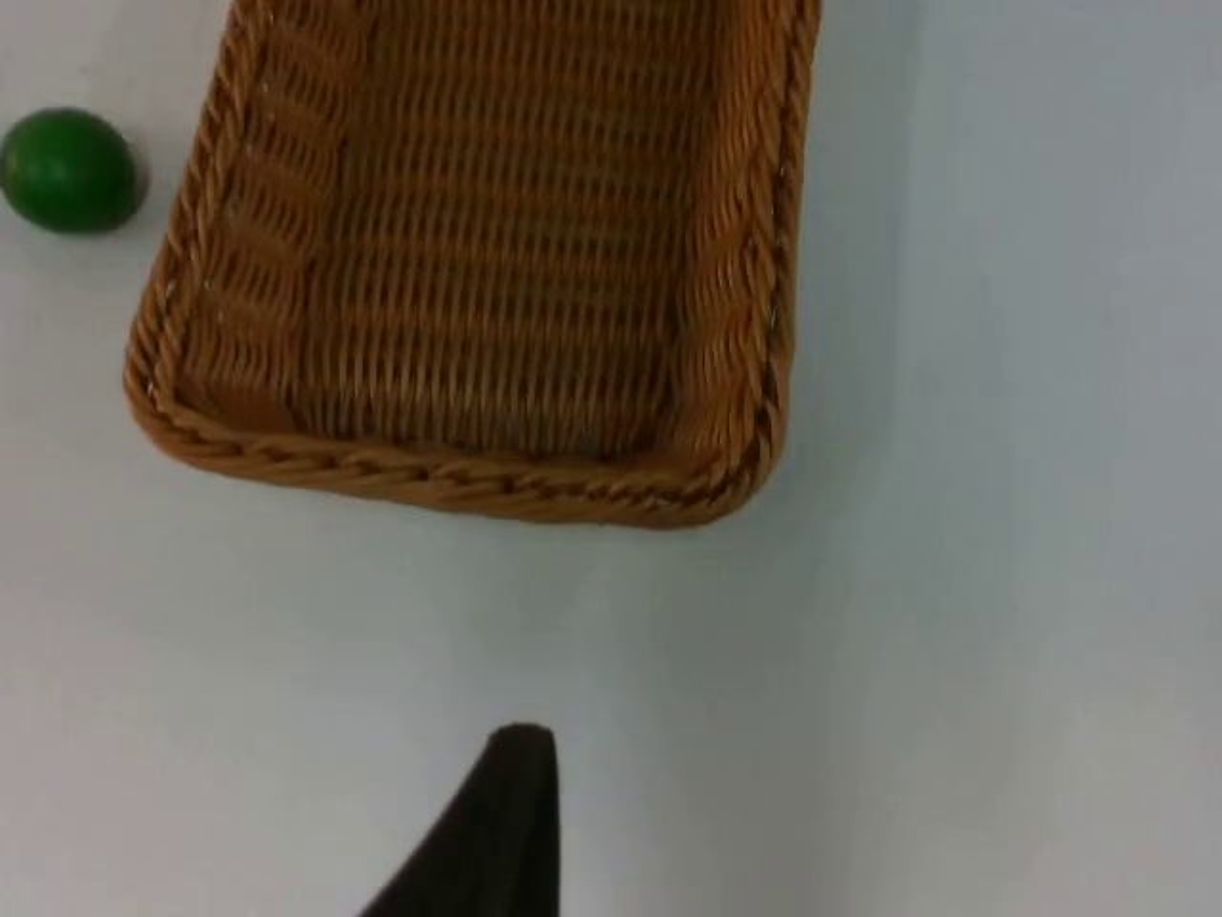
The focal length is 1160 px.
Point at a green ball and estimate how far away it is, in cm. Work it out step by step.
Location: (69, 172)
Endpoints: (69, 109), (69, 232)
Size in the image = 232 - 109 = 123 px
Actual size ≈ 4.1 cm
Distance = focal length × actual size / size in the image = 1160 × 4.1 / 123 = 38.7 cm
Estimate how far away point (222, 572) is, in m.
0.396
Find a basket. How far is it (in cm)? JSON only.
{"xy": [472, 268], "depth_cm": 42.0}
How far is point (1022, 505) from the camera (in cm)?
40.2
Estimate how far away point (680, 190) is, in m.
0.430
